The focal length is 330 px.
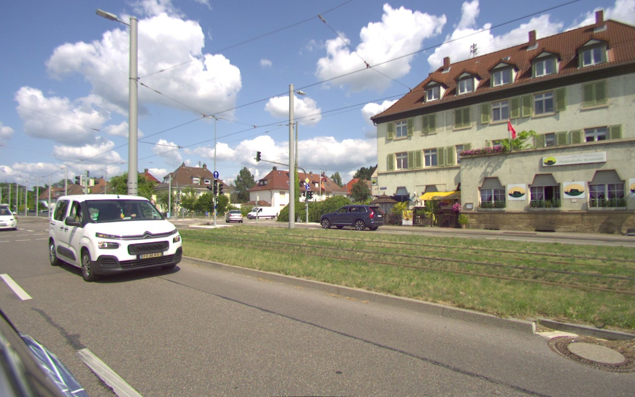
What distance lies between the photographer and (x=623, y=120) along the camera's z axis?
21.2 meters

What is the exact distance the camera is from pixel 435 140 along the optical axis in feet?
95.8

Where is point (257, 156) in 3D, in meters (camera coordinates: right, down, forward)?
(-4.73, -3.39, 28.39)

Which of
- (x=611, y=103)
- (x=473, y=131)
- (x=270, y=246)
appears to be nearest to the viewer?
(x=270, y=246)

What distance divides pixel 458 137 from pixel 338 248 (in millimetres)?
21843

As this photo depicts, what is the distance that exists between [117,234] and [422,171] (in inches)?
1069

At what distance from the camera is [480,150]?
22.5m

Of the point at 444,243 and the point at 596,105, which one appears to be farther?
the point at 596,105

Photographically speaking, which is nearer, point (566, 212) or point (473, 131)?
point (566, 212)

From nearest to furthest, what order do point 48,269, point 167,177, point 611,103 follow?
point 48,269 → point 611,103 → point 167,177

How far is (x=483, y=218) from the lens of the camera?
22395 millimetres

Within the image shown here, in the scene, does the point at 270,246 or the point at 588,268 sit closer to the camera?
the point at 588,268

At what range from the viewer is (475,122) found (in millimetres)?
27036

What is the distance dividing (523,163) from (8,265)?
979 inches

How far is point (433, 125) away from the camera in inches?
1160

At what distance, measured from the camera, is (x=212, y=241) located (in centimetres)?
1380

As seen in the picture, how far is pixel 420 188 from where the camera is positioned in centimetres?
3005

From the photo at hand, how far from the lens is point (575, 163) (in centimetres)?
1925

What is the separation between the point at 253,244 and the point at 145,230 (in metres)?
5.26

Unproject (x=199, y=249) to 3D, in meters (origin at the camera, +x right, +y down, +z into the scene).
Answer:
(-3.40, 1.54, 9.93)

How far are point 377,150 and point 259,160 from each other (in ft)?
39.7

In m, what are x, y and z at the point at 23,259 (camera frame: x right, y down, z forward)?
(-8.16, 1.70, 9.32)

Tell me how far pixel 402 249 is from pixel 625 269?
16.7 ft
